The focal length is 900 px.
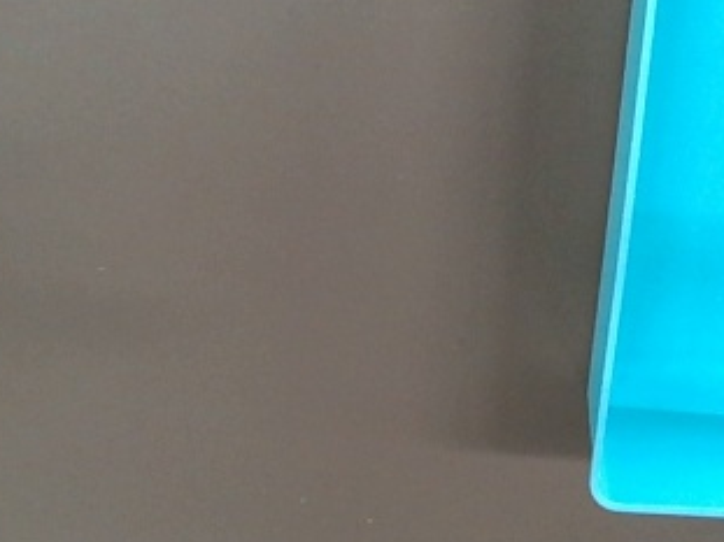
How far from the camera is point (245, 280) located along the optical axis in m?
0.52

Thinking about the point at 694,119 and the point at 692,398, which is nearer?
the point at 694,119

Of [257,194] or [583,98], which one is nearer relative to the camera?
[583,98]

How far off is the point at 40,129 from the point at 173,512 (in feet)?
0.79

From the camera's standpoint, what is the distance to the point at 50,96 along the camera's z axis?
0.51 m

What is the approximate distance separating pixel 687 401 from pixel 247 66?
0.31 metres

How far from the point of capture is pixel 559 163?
0.48 m

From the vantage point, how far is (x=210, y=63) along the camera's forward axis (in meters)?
0.49

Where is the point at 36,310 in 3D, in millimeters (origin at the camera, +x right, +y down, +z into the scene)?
(-187, 23, 542)

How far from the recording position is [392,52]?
1.560 feet

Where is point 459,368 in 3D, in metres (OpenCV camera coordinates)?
(0.057, 0.056, 0.518)

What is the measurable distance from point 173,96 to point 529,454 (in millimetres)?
287

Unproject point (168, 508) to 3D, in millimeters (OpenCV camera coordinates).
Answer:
(-117, 145, 567)

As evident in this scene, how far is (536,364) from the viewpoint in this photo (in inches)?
20.14

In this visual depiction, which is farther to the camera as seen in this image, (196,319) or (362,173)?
(196,319)

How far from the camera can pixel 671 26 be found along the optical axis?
45.2 cm

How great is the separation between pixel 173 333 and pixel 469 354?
171 mm

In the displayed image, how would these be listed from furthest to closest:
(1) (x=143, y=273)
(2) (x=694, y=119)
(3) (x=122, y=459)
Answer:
(3) (x=122, y=459) → (1) (x=143, y=273) → (2) (x=694, y=119)

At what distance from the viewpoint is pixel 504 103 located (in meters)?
0.47

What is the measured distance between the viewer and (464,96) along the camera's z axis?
0.48 metres

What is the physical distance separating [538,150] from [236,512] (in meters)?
0.28

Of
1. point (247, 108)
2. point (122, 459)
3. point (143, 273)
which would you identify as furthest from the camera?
point (122, 459)

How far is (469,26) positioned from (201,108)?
151 millimetres
